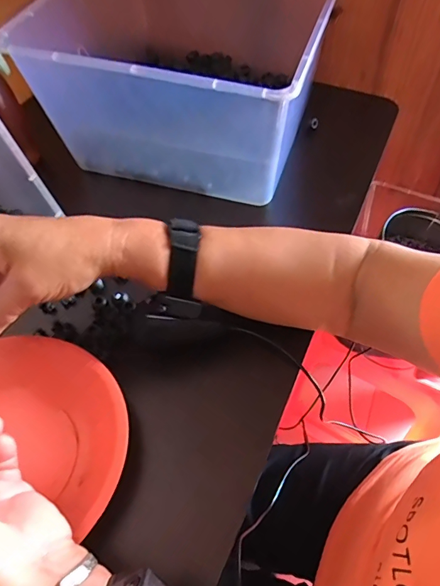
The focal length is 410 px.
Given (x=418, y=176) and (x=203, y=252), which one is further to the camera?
(x=418, y=176)

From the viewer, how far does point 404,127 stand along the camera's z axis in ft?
2.590

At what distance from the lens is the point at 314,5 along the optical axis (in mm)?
587

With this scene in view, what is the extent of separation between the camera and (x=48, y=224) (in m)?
0.317

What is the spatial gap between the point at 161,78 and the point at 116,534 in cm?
39.1

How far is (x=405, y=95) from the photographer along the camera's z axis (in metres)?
0.727

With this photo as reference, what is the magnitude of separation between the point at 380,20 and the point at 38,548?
2.492 ft

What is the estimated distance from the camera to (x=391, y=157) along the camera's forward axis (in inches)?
33.52

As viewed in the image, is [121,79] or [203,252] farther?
[121,79]

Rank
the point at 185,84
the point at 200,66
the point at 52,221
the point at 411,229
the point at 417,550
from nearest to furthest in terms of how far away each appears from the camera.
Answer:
the point at 417,550 < the point at 52,221 < the point at 185,84 < the point at 200,66 < the point at 411,229

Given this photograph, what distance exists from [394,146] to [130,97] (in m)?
0.600

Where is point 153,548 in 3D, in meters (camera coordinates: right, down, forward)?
(-0.055, 0.212, 0.326)

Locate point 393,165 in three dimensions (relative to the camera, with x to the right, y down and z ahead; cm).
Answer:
(36.7, -26.5, 87.2)

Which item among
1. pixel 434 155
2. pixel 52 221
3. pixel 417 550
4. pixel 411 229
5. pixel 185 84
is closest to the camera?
pixel 417 550

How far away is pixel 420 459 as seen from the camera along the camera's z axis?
381 millimetres

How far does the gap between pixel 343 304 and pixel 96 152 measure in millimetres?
347

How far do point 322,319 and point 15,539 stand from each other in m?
0.261

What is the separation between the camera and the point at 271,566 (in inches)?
19.90

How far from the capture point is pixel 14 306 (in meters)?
0.313

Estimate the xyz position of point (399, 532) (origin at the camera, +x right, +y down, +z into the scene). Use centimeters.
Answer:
(11.2, 14.9, 23.2)

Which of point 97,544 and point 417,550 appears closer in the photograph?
point 417,550

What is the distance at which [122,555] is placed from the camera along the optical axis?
32.0 centimetres
